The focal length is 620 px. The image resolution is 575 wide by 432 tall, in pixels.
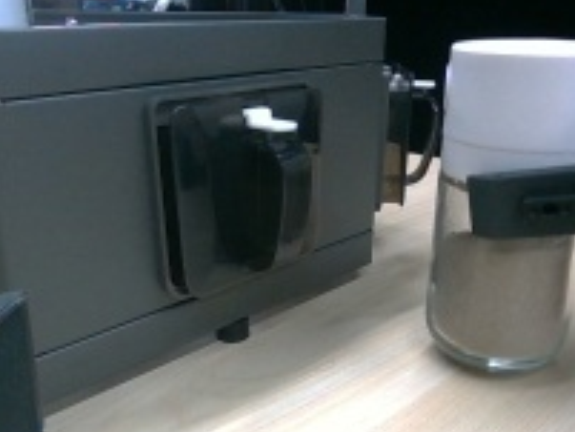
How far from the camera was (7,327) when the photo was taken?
0.086 metres

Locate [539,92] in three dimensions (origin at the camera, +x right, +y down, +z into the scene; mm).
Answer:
(84, -41, 211)

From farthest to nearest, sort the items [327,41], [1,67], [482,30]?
1. [482,30]
2. [327,41]
3. [1,67]

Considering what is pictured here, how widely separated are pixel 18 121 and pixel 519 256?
0.179 m

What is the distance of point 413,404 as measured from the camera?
0.788ft

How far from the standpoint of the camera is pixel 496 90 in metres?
0.215

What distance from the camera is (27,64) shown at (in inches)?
7.58

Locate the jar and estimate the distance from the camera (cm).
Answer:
(499, 296), 23.9 cm

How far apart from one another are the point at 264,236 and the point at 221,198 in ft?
0.074

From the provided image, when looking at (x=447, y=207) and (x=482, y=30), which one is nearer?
(x=447, y=207)

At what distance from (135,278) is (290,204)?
0.218 ft

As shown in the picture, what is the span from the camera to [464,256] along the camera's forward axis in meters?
0.240

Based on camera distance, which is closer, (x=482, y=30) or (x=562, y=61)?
(x=562, y=61)

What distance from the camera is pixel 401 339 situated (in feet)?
0.962

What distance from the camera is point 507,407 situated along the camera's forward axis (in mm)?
239

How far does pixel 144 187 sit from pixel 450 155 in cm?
11.4

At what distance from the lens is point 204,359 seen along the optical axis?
10.79 inches

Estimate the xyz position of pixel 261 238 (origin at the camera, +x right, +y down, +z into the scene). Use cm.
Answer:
(-1.0, 1.0, 25.2)
